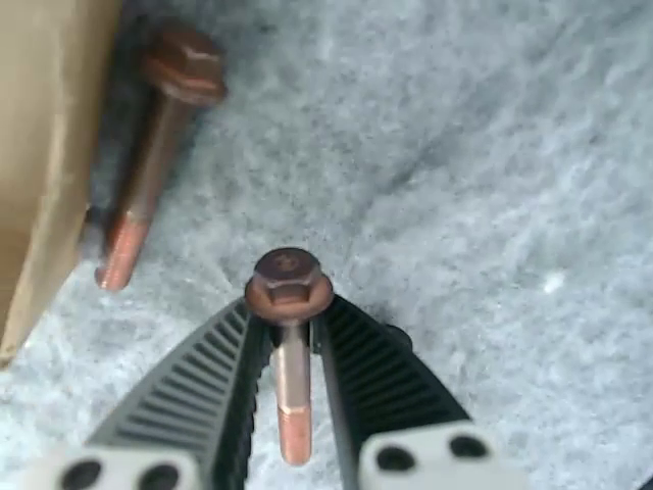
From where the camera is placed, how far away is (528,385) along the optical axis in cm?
19.2

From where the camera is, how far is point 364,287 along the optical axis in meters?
0.16

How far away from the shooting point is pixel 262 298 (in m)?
0.11

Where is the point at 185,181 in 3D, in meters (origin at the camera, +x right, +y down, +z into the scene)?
(-0.038, -0.018, 0.131)

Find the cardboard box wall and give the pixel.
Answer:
(41, 153)

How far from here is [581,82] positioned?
0.13 m

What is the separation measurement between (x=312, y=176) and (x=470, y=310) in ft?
0.26

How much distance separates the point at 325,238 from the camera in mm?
145

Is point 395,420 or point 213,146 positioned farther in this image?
point 213,146

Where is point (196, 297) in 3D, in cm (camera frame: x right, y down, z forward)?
(-4.0, 1.8, 15.4)

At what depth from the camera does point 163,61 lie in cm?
10.4

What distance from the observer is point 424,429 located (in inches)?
3.19

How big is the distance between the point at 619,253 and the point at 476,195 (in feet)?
0.20

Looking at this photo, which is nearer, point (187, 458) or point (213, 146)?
point (187, 458)

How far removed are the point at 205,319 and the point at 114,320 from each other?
0.097ft

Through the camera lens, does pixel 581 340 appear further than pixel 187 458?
Yes

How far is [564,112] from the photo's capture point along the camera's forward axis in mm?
130

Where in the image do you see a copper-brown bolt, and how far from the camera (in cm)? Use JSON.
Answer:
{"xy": [290, 358], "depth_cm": 12.3}

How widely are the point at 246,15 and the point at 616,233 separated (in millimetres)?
134
